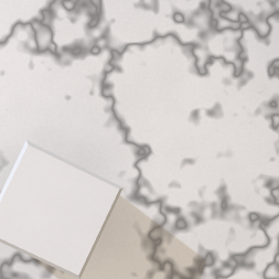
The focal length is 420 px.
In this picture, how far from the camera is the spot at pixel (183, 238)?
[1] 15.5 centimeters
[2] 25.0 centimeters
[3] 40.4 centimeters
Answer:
1
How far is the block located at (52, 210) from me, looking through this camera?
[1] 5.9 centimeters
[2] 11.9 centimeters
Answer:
2
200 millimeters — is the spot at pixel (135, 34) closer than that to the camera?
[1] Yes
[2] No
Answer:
1
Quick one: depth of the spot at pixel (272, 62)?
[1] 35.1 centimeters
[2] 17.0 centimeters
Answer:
2
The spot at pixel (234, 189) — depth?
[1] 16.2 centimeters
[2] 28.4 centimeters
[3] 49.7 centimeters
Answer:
1
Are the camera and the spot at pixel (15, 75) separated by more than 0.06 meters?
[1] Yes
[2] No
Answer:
1
